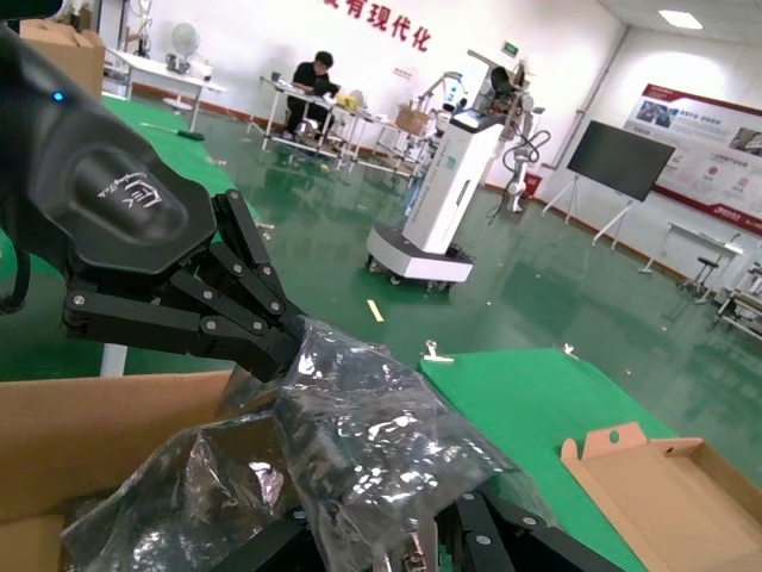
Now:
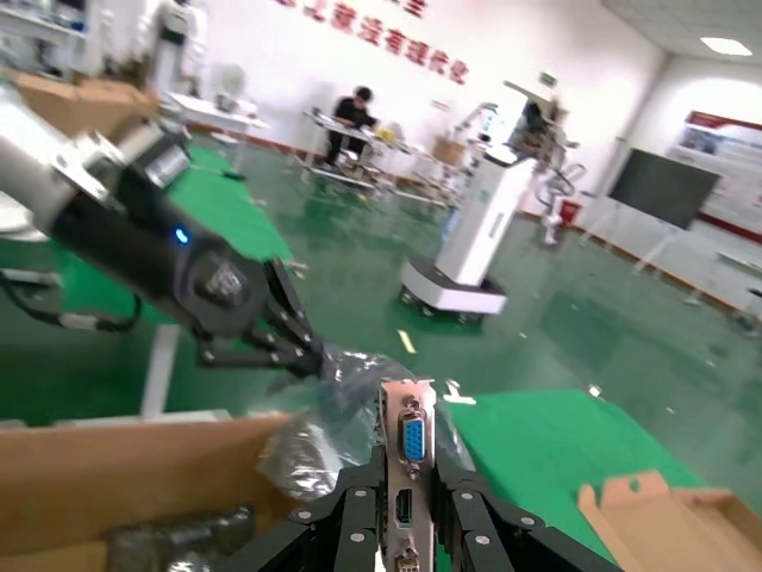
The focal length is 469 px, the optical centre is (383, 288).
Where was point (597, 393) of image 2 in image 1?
[570, 351]
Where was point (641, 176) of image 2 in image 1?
[599, 149]
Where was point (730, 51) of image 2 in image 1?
[684, 25]
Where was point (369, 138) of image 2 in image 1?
[331, 106]
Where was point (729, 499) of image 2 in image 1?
[698, 447]
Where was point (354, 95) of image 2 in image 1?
[315, 61]
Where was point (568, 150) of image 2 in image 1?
[535, 116]
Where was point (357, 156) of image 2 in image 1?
[319, 125]
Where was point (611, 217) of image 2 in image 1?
[570, 189]
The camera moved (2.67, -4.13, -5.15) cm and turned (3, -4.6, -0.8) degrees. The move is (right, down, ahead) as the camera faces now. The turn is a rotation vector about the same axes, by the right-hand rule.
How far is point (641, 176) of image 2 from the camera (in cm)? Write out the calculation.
In image 1: (599, 149)
Lens distortion: small
Without the rotation = (599, 149) rotated by (-3, 4.6, 0.8) degrees = (645, 174)
Disparity in x = 645 - 641 = 4 px, too small to triangulate
Estimated depth ~ 694.2 cm
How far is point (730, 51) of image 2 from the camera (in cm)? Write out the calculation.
In image 1: (684, 25)
Lens distortion: small
Without the rotation = (684, 25) rotated by (-3, 4.6, 0.8) degrees = (734, 47)
Disparity in x = 734 - 730 = 4 px, too small to triangulate
Estimated depth ~ 665.0 cm
